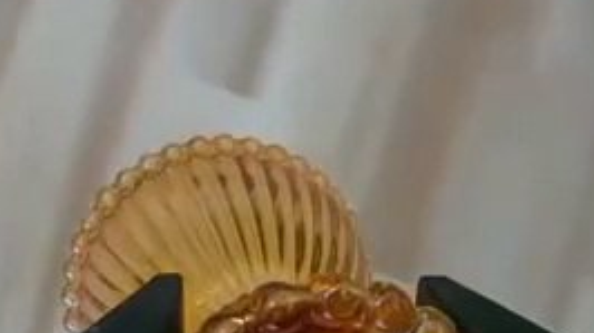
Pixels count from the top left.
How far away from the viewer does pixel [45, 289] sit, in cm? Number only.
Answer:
23.5
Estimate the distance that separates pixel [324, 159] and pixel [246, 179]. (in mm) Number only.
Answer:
151
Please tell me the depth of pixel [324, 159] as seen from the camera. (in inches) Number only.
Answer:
11.3
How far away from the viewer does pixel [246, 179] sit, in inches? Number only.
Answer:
5.4
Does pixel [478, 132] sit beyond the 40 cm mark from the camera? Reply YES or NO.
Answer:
NO
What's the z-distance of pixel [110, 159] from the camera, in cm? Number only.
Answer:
24.8
